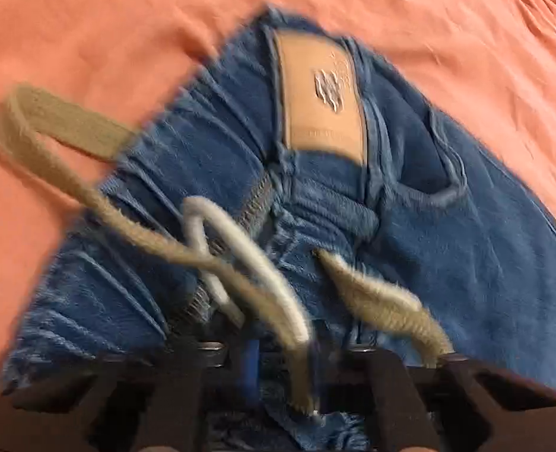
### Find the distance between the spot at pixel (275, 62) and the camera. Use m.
0.191

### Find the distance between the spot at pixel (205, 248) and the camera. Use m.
0.140

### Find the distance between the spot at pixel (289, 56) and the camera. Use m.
0.195

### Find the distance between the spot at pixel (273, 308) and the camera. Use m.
0.127

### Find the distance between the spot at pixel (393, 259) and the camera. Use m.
0.195

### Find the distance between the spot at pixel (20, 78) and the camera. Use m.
0.140

